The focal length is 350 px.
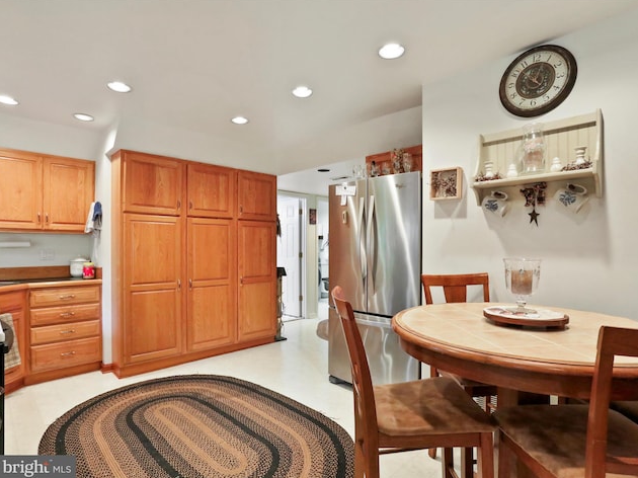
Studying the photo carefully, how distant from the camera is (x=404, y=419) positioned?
1272 millimetres

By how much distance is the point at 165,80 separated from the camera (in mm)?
2531

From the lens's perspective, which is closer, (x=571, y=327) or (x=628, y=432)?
(x=628, y=432)

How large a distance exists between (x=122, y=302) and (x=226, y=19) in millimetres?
2584

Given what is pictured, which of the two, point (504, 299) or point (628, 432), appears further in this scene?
point (504, 299)

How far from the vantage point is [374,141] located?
11.5ft

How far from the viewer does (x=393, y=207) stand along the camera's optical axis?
2771 millimetres

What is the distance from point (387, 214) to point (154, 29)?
6.31 feet

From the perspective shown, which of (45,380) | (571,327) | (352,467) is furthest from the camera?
(45,380)

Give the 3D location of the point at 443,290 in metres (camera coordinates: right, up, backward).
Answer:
(0.87, -0.36, -2.47)

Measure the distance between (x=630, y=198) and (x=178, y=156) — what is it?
3589 millimetres

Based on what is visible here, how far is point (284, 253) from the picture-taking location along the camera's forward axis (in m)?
6.07

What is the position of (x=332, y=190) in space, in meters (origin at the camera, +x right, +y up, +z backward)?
(0.13, 0.44, -3.24)

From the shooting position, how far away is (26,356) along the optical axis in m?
3.08

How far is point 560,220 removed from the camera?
2019 mm

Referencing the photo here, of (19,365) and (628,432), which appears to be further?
(19,365)

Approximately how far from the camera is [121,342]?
3.25 meters

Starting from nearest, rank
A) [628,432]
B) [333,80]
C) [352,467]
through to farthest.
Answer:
[628,432] → [352,467] → [333,80]

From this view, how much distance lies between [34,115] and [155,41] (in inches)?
81.2

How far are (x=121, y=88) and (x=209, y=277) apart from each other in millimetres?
1969

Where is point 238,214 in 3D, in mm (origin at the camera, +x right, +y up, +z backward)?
(-924, 286, -4083)

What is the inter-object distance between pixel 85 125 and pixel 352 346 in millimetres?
3606

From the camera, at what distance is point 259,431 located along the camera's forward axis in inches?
90.3
